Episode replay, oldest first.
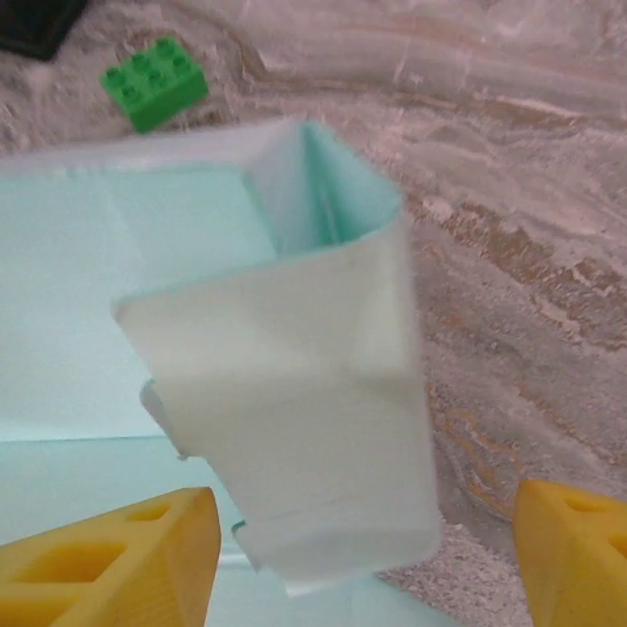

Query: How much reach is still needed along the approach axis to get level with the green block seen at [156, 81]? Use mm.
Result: Approximately 235 millimetres.
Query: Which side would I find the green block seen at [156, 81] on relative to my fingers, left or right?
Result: Left.
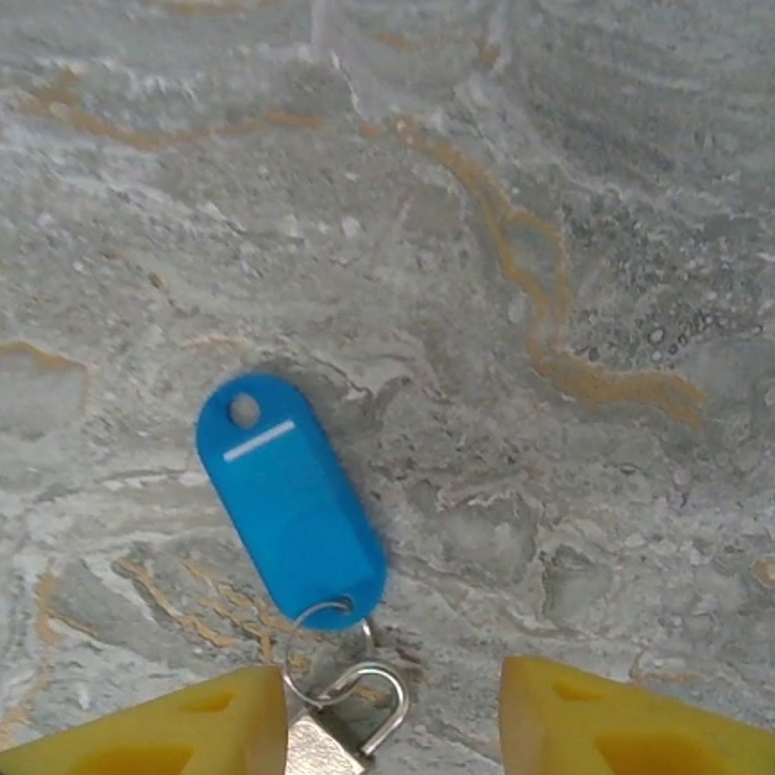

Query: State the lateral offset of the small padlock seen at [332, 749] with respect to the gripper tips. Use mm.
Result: Left by 11 millimetres.
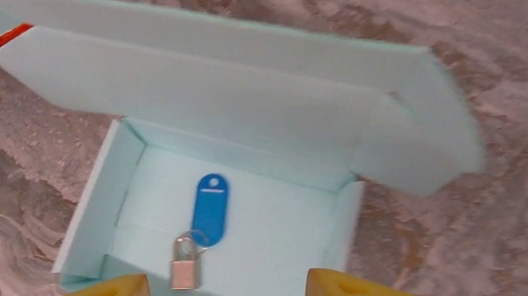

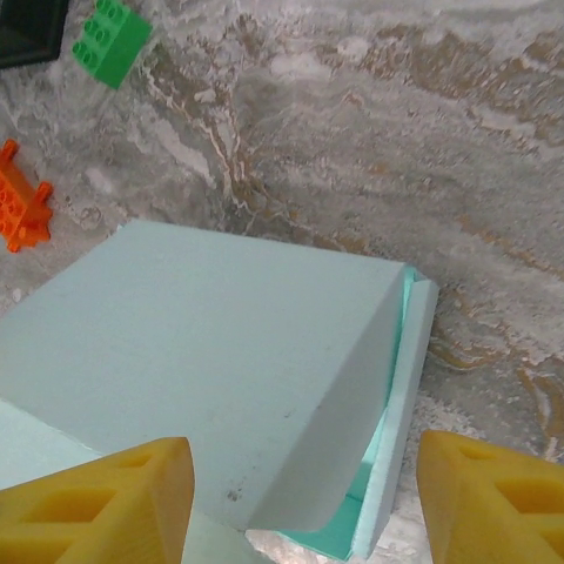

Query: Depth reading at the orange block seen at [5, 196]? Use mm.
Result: Approximately 322 millimetres.
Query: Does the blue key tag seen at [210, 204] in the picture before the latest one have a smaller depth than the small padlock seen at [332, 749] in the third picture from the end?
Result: Nope.
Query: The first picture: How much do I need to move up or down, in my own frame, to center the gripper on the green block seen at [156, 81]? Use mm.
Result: Up by 69 millimetres.
